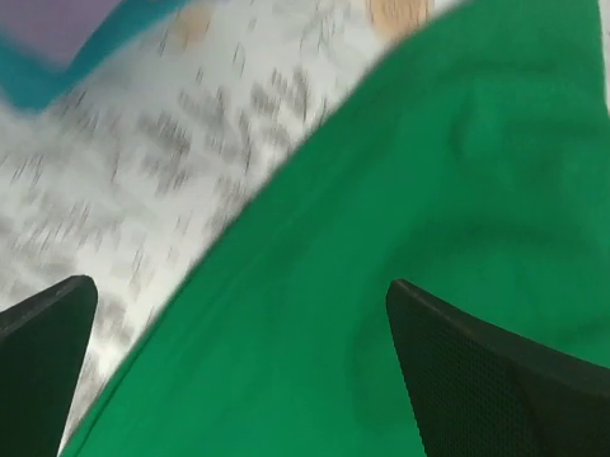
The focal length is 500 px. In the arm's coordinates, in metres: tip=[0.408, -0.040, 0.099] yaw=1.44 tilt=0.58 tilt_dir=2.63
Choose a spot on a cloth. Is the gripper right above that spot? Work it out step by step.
Cloth: pixel (475, 174)
Spot straight below the gripper: (195, 206)
Error right in the picture: about 0.142 m
Error up in the picture: about 0.010 m
Picture right, in the arm's axes = (cos(yaw), sin(yaw)) = (cos(1.44), sin(1.44)) = (0.130, 0.991)
Picture up, in the arm's axes = (-sin(yaw), cos(yaw)) = (-0.991, 0.130)
Move = error right * picture right + error up * picture up = 0.142 * (0.130, 0.991) + 0.010 * (-0.991, 0.130) = (0.009, 0.142) m
Target = tip + move = (0.408, -0.040) + (0.009, 0.142) = (0.417, 0.102) m
Distance to move = sqrt(0.009^2 + 0.142^2) = 0.142 m
Lined up (within 0.02 m)? 0.142 >= 0.02, so no
